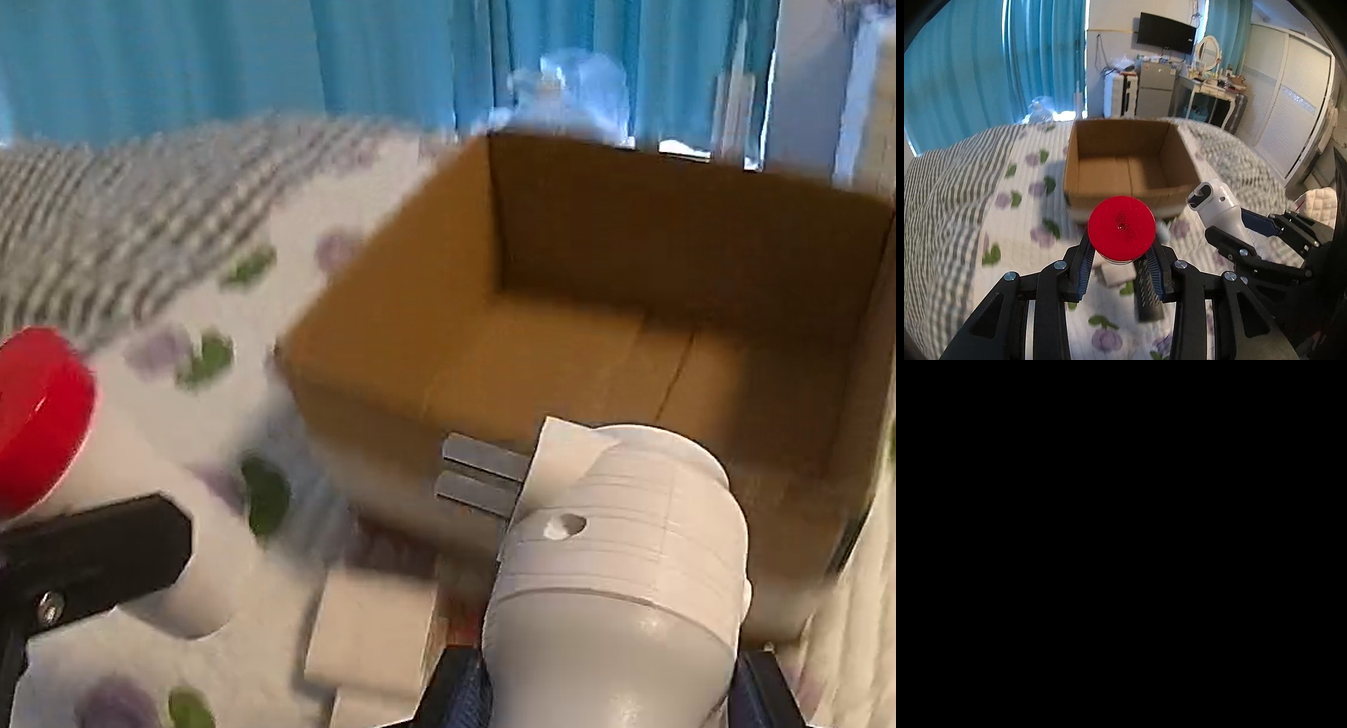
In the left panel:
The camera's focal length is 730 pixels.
farther object (the open cardboard box @ 610,321 | the white block @ 365,642): open cardboard box
the spot at pixel 142,30 camera depth (inches): 45
viewer distance to the spot at pixel 147,498 (inches): 5
